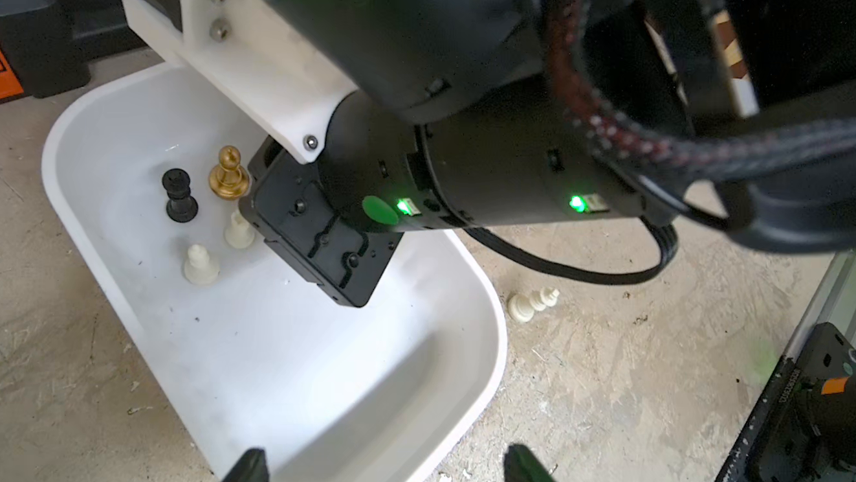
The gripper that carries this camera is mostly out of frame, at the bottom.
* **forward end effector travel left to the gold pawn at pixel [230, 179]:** 8 in
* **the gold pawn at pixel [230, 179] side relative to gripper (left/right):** left
